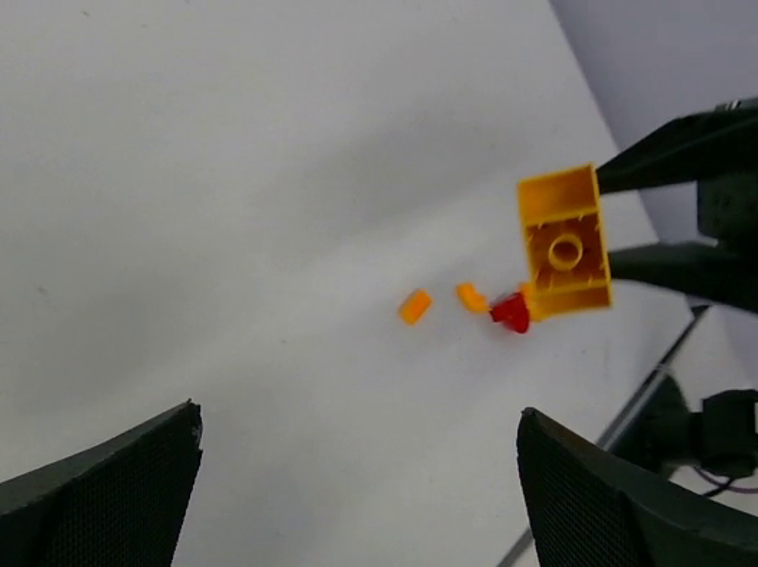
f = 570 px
the yellow lego at (558, 202) approach depth from the gripper tips: 114 millimetres
end effector tip to the red lego at (510, 313) distance: 445 millimetres
lateral correction for the yellow lego at (558, 202): right
